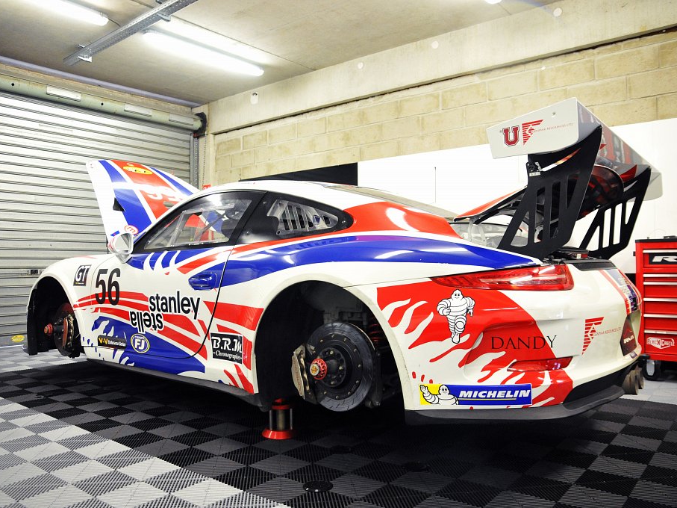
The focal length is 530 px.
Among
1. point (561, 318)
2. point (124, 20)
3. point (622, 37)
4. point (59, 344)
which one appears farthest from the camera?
point (124, 20)

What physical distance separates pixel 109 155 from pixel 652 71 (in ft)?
20.5

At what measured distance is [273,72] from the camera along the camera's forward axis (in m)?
6.55

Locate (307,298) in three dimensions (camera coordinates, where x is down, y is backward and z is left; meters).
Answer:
(0.20, -2.33, 0.14)

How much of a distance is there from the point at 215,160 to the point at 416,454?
6476mm

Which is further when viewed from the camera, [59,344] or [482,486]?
[59,344]

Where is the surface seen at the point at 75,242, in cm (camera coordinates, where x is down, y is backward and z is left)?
(-15, -669, 335)

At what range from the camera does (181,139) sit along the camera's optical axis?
7.88m

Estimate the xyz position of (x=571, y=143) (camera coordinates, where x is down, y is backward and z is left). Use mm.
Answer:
(-362, -1734, -766)

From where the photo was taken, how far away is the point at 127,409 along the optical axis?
2912 millimetres

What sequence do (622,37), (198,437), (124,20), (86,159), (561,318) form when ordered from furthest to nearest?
(86,159) > (124,20) > (622,37) > (198,437) > (561,318)

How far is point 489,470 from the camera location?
201 centimetres

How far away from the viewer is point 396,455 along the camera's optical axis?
7.15 ft

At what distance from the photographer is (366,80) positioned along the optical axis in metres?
6.04

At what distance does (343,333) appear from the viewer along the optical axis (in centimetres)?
205

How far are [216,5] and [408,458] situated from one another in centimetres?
438

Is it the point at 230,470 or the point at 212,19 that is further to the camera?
the point at 212,19

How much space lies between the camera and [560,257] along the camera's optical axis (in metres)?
2.06

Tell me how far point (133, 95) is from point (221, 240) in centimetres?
581

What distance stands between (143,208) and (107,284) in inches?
52.0

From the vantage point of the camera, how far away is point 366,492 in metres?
1.82

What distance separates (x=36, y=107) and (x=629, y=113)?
6.43 metres
